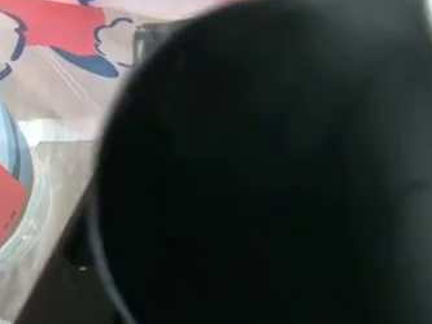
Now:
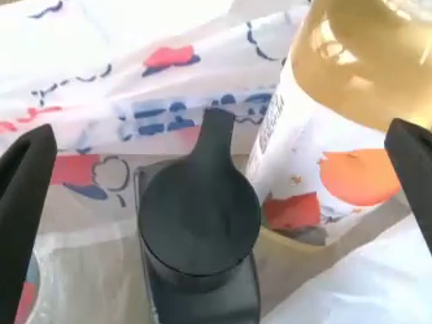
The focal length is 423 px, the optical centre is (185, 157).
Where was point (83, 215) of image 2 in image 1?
[81, 98]
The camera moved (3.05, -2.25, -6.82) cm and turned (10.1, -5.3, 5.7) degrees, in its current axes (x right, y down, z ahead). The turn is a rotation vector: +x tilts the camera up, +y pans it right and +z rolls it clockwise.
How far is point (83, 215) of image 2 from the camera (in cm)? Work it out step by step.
Match in image 1: (81, 98)
Lens distortion: small
Corrected for the turn = (81, 98) rotated by (-10.1, 5.3, -5.7) degrees = (121, 182)
Disparity in x = 121 - 83 = 38 px
Pixels from centre = 121 - 185 = -64 px
Depth = (focal length * move right - pixels from centre * move ahead) / disparity = (423 * 3.05 - (-64) * (-6.82)) / 38 = (1290.15 - 436.48) / 38 = 853.67 / 38 = 22.5 cm
